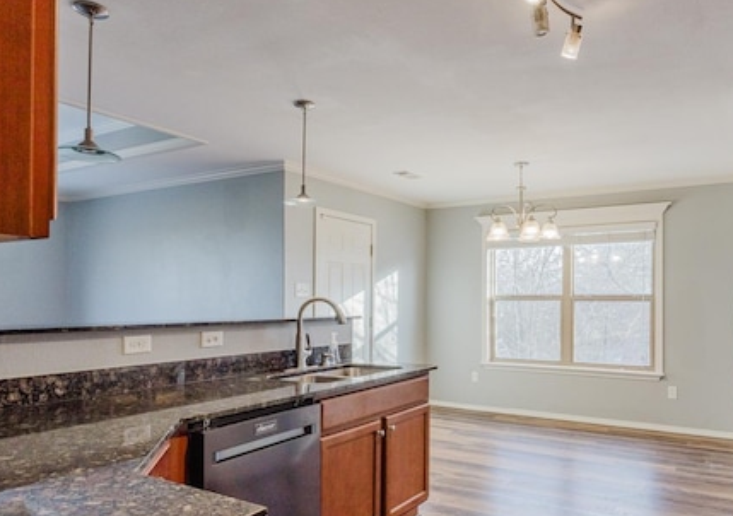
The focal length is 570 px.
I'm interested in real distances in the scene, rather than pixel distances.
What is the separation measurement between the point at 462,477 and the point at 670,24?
2990 millimetres

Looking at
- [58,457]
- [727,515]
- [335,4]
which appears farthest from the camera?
[727,515]

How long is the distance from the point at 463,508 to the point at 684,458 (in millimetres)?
2155

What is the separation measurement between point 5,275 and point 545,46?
593cm

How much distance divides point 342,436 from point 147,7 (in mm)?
1946

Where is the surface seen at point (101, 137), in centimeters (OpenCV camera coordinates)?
(-207, -93, 468)

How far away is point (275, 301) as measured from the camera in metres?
4.74

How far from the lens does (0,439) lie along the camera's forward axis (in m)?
1.59

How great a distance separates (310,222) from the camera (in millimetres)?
5004

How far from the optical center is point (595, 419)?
5432 millimetres

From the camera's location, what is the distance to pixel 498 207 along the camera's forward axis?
6138 millimetres

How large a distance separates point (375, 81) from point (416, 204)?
353 centimetres

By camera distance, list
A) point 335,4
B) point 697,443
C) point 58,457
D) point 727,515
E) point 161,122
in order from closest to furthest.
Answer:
point 58,457, point 335,4, point 727,515, point 161,122, point 697,443

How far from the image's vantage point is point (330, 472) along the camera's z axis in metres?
2.44

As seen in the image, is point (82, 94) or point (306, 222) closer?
point (82, 94)

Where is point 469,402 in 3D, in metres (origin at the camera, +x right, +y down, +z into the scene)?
(1.17, 1.64, 6.24)

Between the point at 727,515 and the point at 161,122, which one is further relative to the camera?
the point at 161,122

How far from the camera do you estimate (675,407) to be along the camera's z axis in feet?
16.6

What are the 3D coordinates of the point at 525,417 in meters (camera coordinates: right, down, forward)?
(1.67, 1.68, 5.73)

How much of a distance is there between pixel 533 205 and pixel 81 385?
480 cm

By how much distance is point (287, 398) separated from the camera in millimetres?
2201

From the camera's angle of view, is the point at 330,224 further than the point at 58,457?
Yes

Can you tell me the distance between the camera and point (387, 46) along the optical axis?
8.70ft
